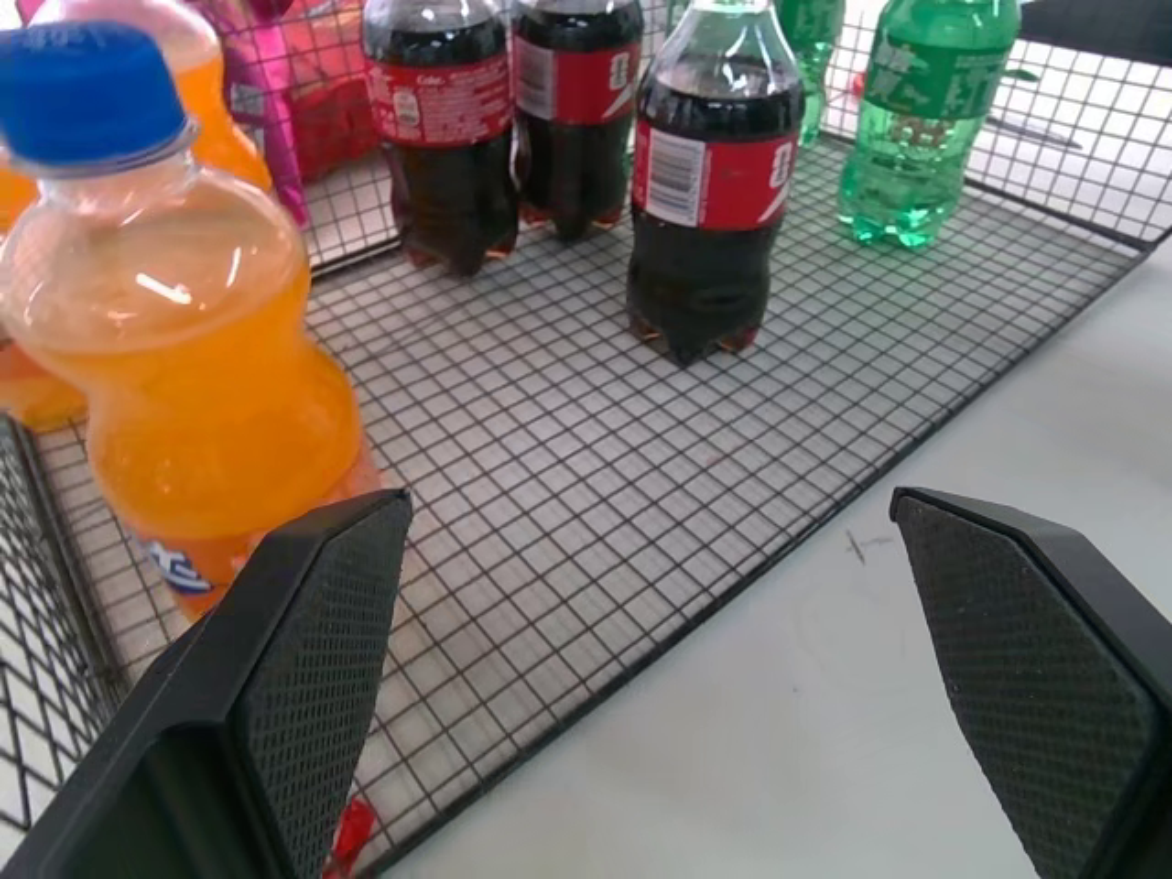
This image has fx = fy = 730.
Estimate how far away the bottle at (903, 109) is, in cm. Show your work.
Actual span ≈ 5.6 cm
Endpoints: (863, 96), (976, 134)
Span in pixels = √((976 - 863)² + (134 - 96)²) = 119 px
Distance = focal length · actual span / span in pixels = 730 · 5.6 / 119 = 34.4 cm
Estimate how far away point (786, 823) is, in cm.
18.1
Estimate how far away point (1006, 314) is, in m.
0.341
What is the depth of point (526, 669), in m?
0.213
